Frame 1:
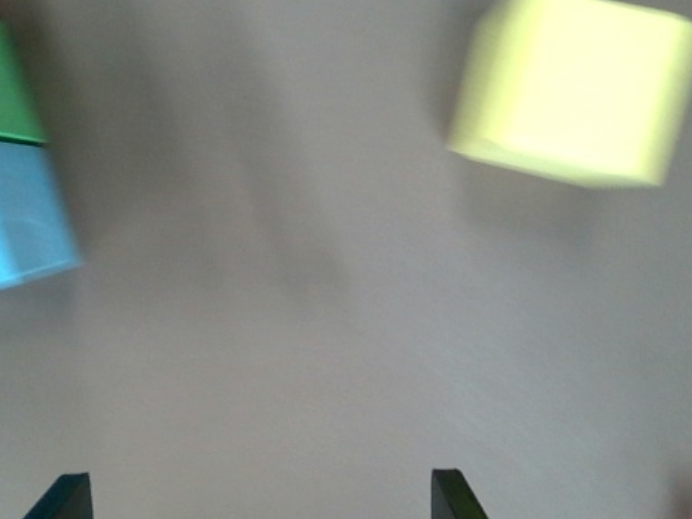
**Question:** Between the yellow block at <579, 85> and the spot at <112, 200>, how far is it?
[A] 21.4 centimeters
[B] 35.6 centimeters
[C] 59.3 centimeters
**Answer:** [A] 21.4 centimeters

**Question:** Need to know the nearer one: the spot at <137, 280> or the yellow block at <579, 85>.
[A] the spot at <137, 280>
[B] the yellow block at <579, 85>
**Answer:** [B] the yellow block at <579, 85>

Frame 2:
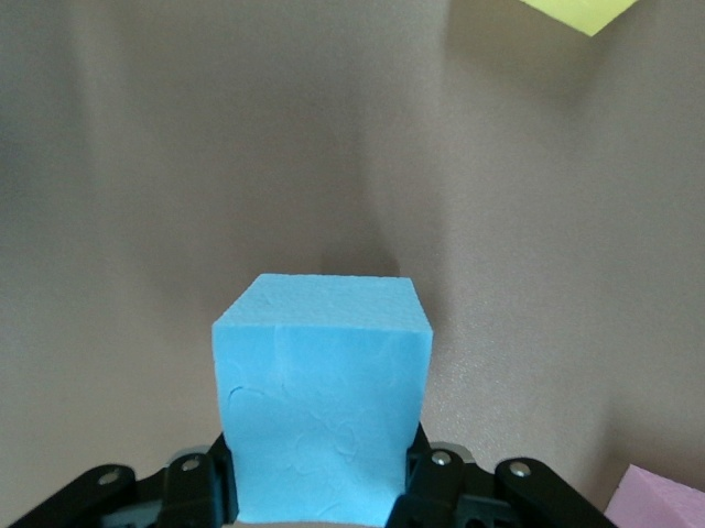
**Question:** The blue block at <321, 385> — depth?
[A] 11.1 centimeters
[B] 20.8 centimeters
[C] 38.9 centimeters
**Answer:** [A] 11.1 centimeters

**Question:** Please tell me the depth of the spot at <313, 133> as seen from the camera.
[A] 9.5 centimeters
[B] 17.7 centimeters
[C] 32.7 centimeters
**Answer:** [B] 17.7 centimeters

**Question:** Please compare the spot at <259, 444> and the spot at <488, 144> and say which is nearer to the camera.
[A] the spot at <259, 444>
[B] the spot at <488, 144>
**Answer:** [A] the spot at <259, 444>

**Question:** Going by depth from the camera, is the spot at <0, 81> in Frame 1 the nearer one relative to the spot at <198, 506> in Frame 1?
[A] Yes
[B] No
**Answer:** [A] Yes

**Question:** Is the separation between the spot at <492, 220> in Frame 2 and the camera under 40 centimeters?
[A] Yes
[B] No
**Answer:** [A] Yes

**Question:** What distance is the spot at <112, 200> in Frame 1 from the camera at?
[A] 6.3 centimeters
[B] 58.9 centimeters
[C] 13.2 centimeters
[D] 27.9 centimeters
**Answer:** [D] 27.9 centimeters

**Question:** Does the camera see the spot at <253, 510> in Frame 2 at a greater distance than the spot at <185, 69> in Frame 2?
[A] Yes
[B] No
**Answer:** [B] No

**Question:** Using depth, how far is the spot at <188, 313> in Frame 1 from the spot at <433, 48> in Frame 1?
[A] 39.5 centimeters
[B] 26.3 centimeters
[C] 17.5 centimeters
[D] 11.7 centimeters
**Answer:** [C] 17.5 centimeters

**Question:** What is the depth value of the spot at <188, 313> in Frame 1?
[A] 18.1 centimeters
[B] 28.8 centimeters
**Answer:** [B] 28.8 centimeters

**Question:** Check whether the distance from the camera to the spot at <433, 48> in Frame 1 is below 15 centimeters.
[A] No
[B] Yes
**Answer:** [A] No

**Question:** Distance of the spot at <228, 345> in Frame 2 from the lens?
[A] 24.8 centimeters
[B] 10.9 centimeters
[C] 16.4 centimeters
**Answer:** [B] 10.9 centimeters

